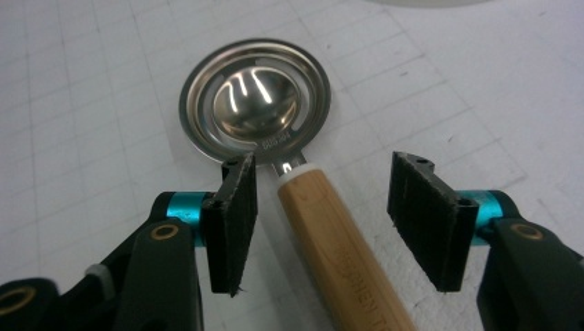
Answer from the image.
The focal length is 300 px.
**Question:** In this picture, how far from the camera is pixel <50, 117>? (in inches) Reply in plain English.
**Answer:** The estimated depth of pixel <50, 117> from the camera is 6.7 in.

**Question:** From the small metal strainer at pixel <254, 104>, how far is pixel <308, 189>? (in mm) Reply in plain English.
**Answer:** Taking depth into account, the small metal strainer at pixel <254, 104> and pixel <308, 189> are 53 mm apart.

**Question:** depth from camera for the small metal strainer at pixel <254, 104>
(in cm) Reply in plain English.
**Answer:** Along the camera's viewing axis, the small metal strainer at pixel <254, 104> is 14.3 cm out.

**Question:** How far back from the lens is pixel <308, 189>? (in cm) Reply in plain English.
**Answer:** Relative to the camera, pixel <308, 189> sits at a depth of 11.6 cm.

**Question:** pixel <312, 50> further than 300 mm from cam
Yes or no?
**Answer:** no

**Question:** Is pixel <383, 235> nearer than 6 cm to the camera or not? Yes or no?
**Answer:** no

